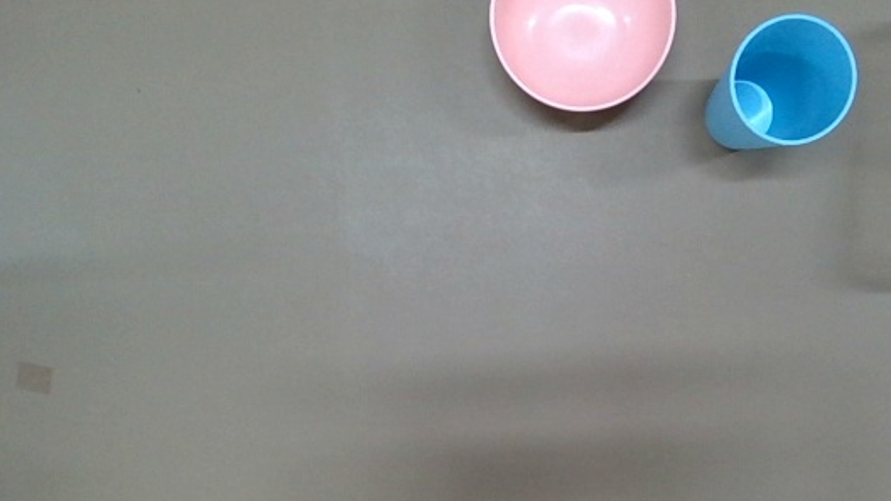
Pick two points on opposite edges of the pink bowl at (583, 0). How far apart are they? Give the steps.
Actual span ~ 13.6 cm
Edges: (490, 15), (675, 15)
Span in pixels = 675 - 490 = 185 px
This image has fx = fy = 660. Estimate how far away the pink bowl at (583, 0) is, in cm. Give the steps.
Distance = focal length * actual span / span in pixels = 660 * 13.6 / 185 = 48.5 cm
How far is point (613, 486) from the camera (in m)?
0.560
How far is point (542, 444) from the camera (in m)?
0.557
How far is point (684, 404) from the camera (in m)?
0.552
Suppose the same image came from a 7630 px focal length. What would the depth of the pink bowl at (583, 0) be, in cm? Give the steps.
Distance = focal length * actual span / span in pixels = 7630 * 13.6 / 185 = 560.9 cm
